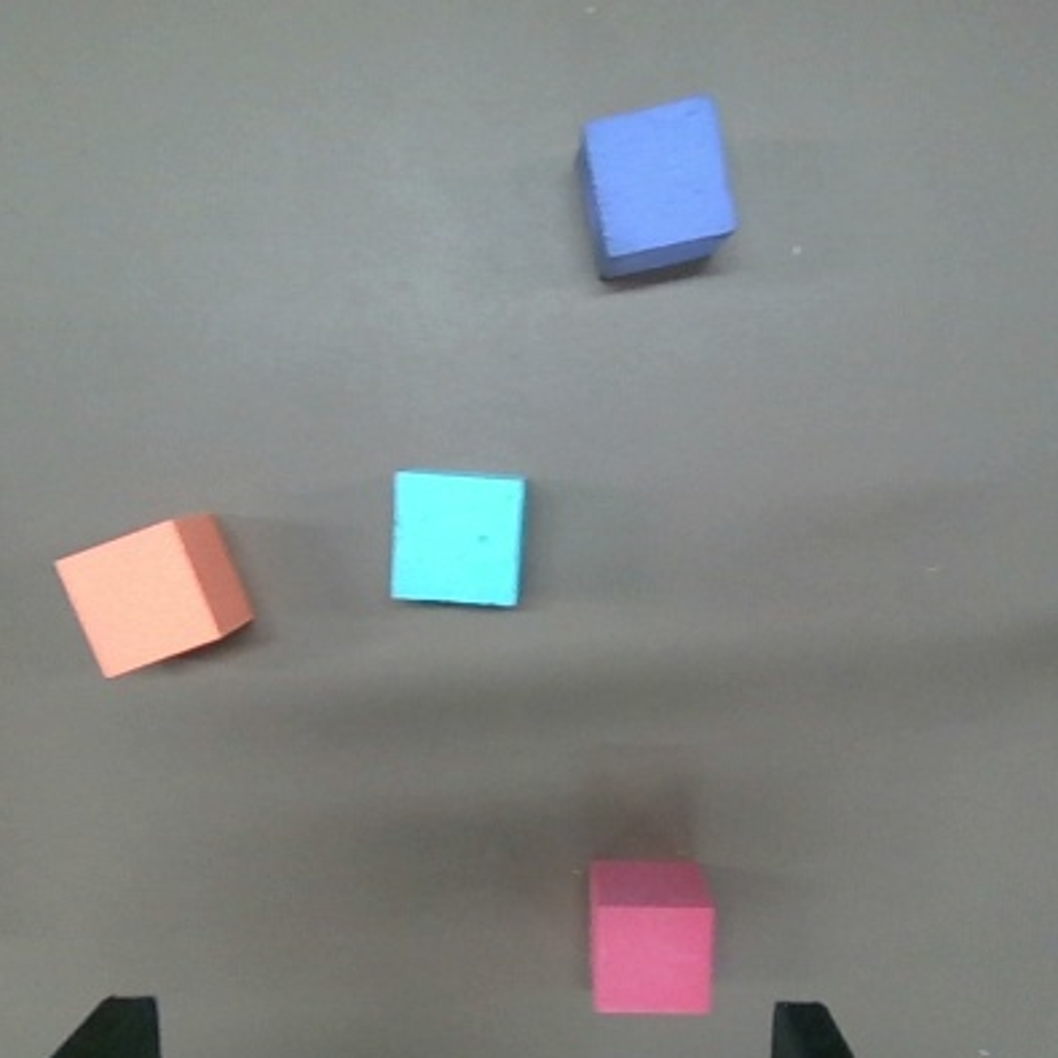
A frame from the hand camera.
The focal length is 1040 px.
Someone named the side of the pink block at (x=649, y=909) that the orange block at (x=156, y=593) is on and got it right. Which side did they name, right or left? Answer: Left.
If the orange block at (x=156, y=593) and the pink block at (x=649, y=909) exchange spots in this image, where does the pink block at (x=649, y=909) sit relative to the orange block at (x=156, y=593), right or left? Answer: Left.
